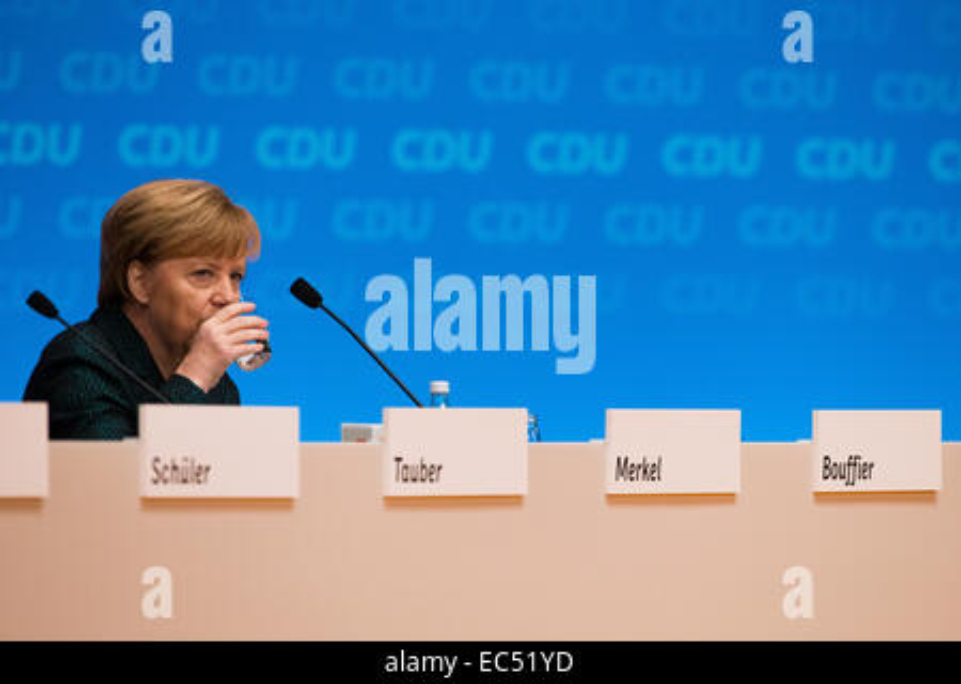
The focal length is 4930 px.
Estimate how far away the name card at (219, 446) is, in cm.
978.0
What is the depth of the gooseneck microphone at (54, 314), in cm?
1129.6
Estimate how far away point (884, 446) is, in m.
10.070
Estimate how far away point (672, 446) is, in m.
9.976
